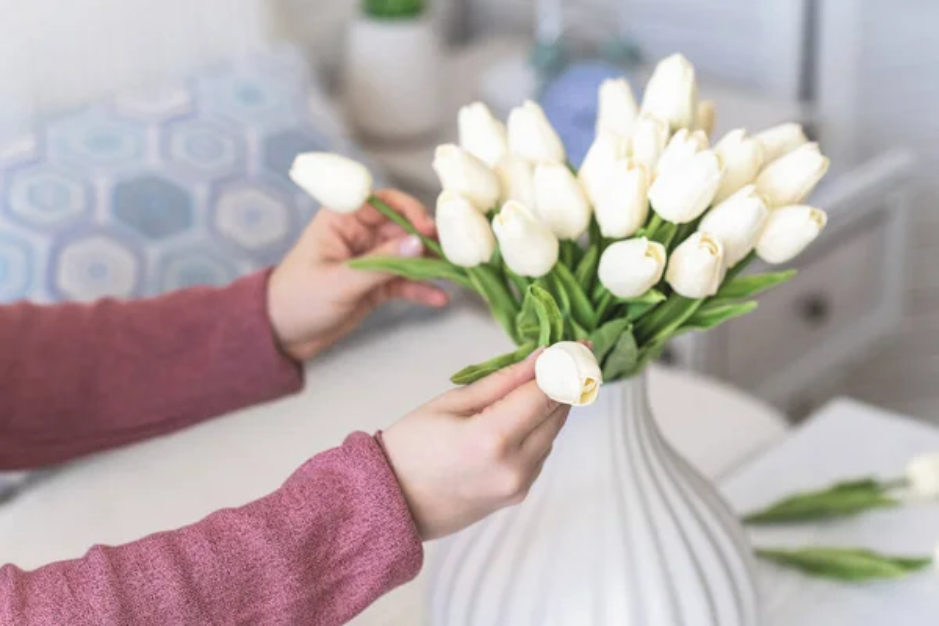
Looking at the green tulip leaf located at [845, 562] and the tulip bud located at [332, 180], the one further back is the green tulip leaf.
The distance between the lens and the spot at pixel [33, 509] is 140 cm.
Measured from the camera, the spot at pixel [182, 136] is 166 cm away.
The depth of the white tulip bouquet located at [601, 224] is 104 cm.
